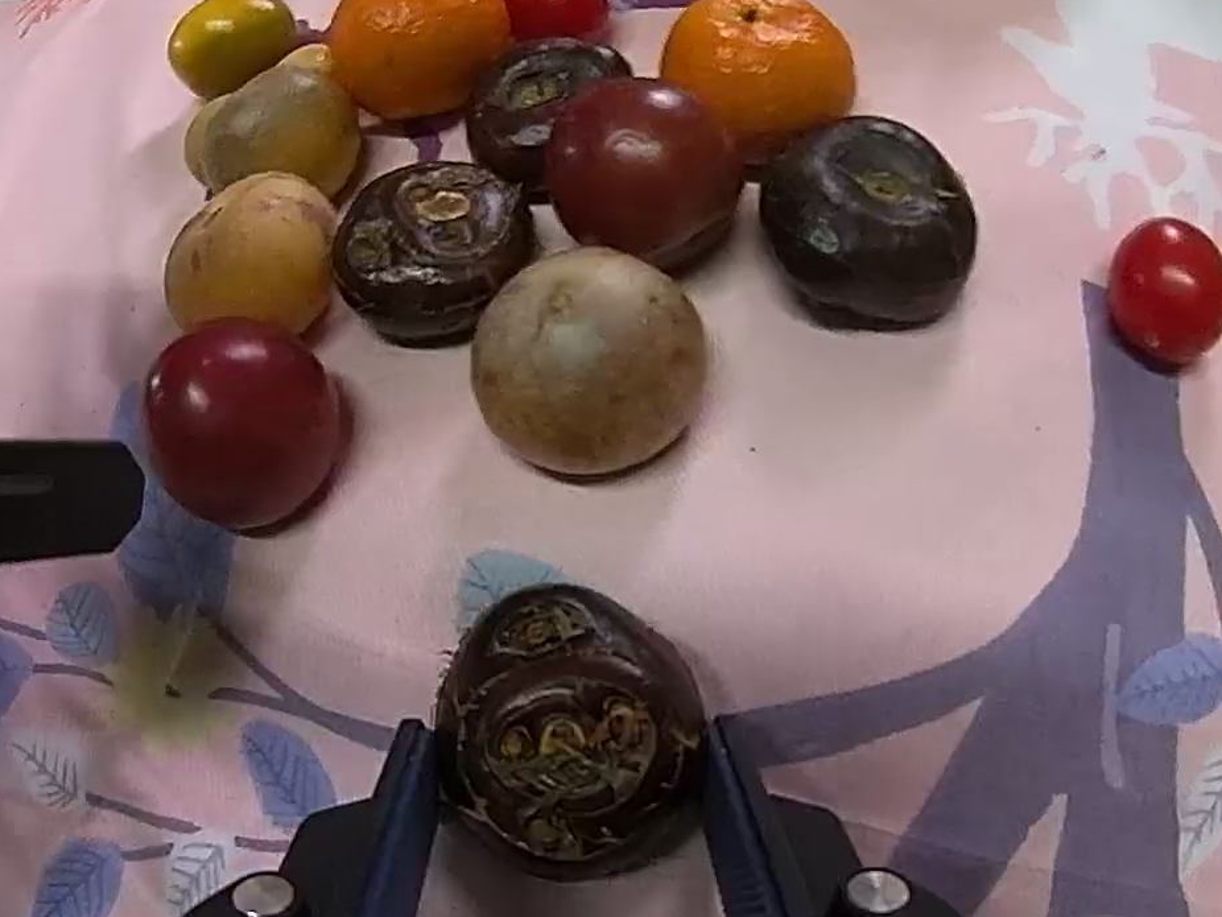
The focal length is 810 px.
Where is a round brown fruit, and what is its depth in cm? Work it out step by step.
Pixel: (587, 367)
Opposite edges: (478, 404), (700, 321)
Apparent span = sqrt((700 - 478)^2 + (404 - 321)^2) = 237 px
Real span: about 4.1 cm
Depth = focal length * real span / apparent span = 810 * 4.1 / 237 = 14.0 cm
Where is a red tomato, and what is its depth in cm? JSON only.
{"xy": [1167, 296], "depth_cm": 12.4}
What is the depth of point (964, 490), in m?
0.137
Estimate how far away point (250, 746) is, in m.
0.141
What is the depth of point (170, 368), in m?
0.135
